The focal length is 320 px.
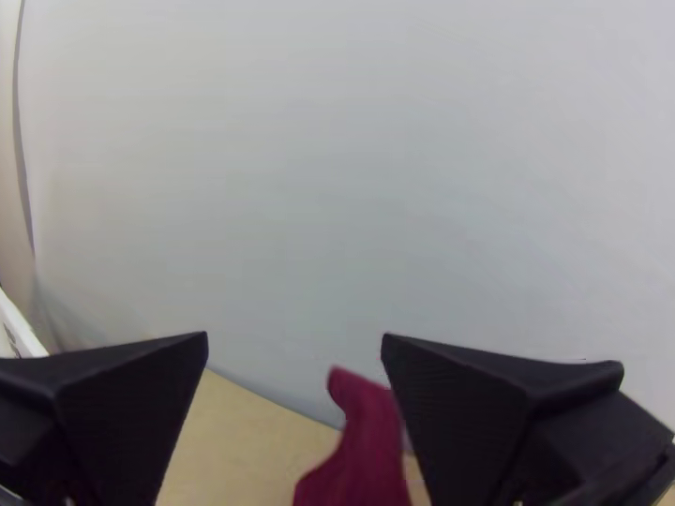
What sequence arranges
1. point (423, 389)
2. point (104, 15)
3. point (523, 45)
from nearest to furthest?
1. point (423, 389)
2. point (523, 45)
3. point (104, 15)

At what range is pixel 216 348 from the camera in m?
0.308

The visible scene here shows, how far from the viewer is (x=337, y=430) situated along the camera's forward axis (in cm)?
28.9

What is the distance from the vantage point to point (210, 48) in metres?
0.191

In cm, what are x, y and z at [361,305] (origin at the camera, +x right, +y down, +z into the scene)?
(1.9, 4.0, 24.5)

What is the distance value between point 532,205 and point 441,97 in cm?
9.0

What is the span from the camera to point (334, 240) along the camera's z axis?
23.0cm

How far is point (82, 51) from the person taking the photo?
21.1cm

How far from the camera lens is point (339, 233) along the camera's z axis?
227 mm

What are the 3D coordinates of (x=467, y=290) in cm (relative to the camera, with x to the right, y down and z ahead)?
(9.4, 2.6, 21.8)

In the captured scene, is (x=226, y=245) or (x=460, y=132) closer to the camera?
(x=460, y=132)

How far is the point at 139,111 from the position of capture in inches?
8.87

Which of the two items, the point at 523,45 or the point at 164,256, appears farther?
the point at 164,256

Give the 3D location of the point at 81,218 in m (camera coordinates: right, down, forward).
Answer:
(-0.307, -0.044, 0.300)

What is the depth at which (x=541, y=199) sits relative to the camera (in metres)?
0.180

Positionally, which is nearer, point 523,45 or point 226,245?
point 523,45

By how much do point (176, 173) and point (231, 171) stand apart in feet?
0.183

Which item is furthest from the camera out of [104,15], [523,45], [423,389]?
[104,15]

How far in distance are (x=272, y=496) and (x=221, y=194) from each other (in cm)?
25.6

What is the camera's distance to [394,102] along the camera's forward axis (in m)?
0.183

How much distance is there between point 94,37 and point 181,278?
0.278 metres

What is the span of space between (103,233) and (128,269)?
5.3 cm

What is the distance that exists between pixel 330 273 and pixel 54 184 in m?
0.379
